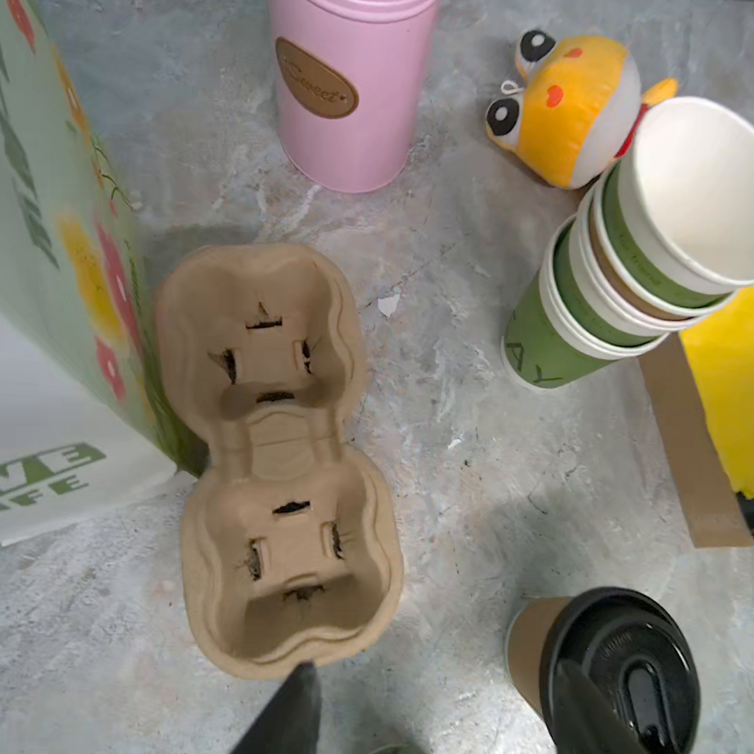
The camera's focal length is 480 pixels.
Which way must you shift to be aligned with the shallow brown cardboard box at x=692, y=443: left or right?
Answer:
right
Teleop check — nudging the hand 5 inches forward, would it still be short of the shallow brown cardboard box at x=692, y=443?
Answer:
yes
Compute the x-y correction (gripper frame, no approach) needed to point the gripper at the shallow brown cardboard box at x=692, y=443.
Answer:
7.8 inches right and 3.7 inches down
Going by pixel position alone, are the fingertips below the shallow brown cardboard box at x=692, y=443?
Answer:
yes
